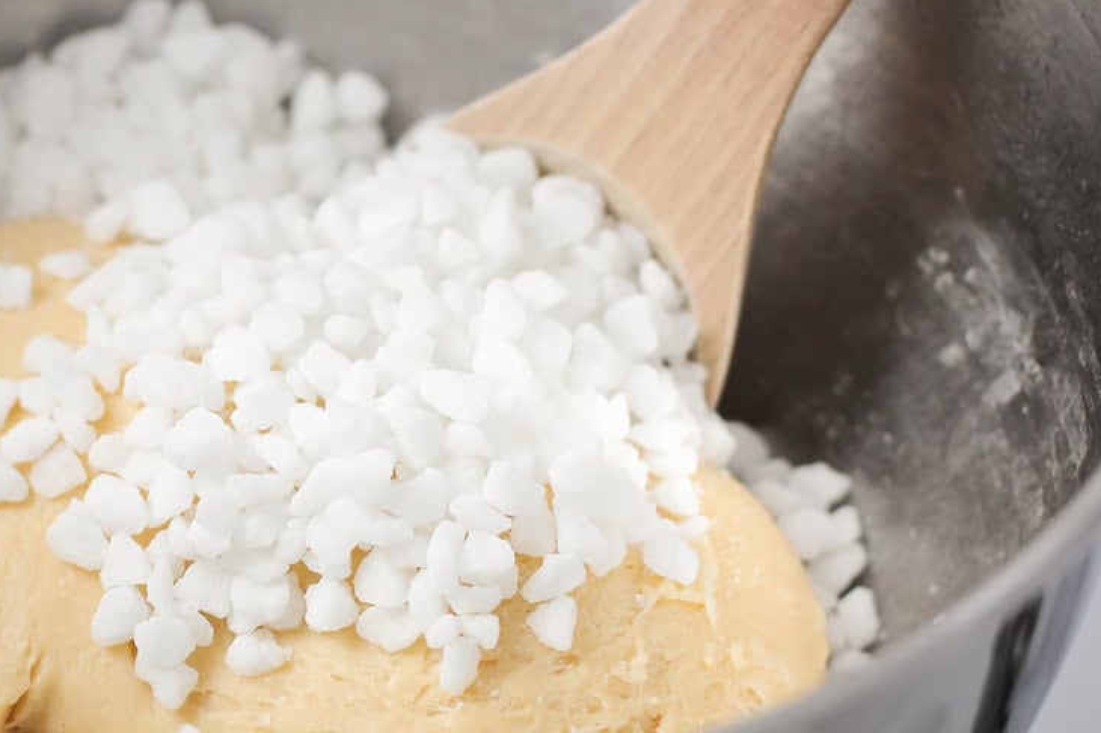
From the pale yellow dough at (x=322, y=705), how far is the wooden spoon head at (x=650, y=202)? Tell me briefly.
Estimated: 9.0 centimetres.

